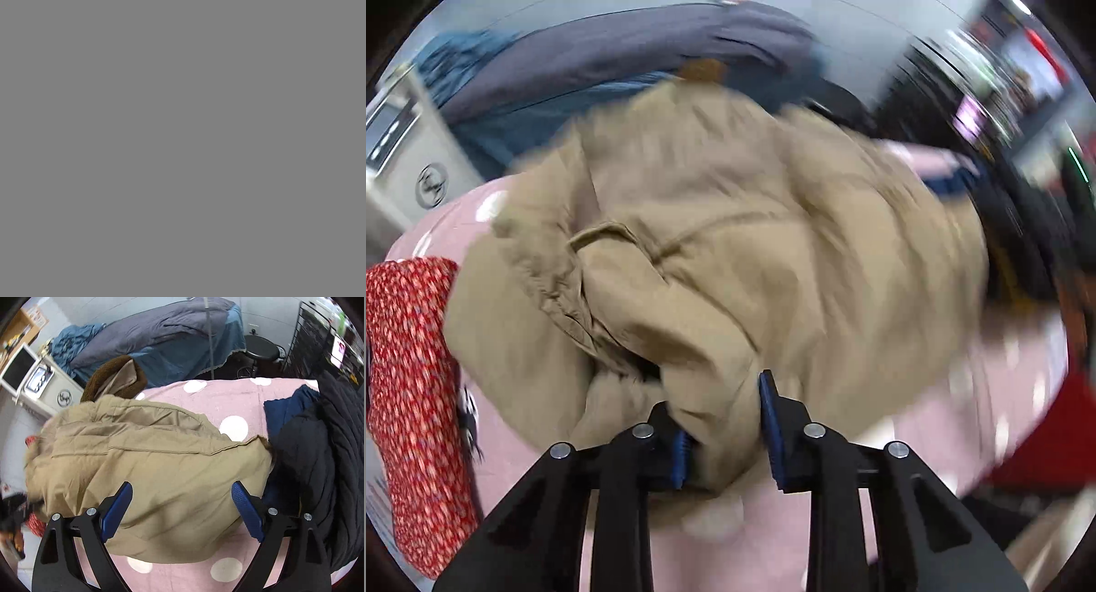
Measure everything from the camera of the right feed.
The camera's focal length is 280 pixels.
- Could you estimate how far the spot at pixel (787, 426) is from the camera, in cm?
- 8.3 centimeters
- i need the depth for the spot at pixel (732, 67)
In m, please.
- 0.663 meters
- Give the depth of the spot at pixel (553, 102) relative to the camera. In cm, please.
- 71.1 centimeters
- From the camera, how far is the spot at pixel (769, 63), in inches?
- 25.3 inches
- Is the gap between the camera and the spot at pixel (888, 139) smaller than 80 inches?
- Yes
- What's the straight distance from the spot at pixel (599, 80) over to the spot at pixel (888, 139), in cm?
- 137.4 centimeters
